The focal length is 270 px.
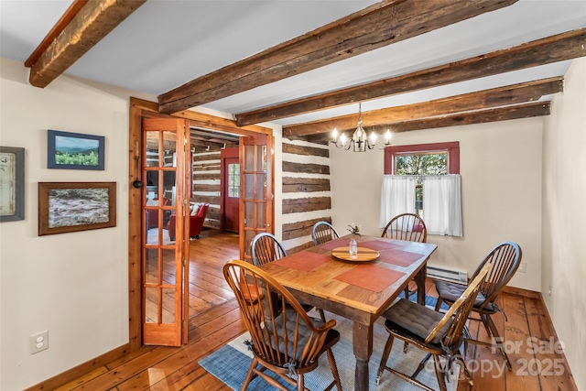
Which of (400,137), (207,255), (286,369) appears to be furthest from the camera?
(207,255)

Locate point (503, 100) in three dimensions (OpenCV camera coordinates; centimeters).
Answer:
(193, -87, 247)

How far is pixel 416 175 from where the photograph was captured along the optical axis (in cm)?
405

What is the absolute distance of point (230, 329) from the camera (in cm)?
273

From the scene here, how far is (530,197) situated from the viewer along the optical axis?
331 cm

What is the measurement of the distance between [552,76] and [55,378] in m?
4.50

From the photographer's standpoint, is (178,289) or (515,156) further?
(515,156)

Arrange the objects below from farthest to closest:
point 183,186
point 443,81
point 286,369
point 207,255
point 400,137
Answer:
point 207,255
point 400,137
point 183,186
point 443,81
point 286,369

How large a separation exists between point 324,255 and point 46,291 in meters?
2.10

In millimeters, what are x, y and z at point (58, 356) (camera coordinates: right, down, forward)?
(-1725, 1183, 1978)

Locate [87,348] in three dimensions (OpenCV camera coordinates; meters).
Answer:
(-1.61, 1.20, 2.12)

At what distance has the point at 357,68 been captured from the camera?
1.92 metres

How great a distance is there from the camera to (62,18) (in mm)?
1296

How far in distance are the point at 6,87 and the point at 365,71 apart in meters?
2.40

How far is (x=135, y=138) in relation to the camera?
7.66 ft

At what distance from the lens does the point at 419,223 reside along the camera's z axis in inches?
154

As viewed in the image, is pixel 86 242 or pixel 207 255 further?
pixel 207 255

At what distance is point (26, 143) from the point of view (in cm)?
181

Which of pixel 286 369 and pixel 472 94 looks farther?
pixel 472 94

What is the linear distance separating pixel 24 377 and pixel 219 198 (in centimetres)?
603

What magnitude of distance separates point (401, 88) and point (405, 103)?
790 mm

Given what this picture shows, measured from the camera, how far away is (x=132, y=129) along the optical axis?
231 cm

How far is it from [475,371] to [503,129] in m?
2.86
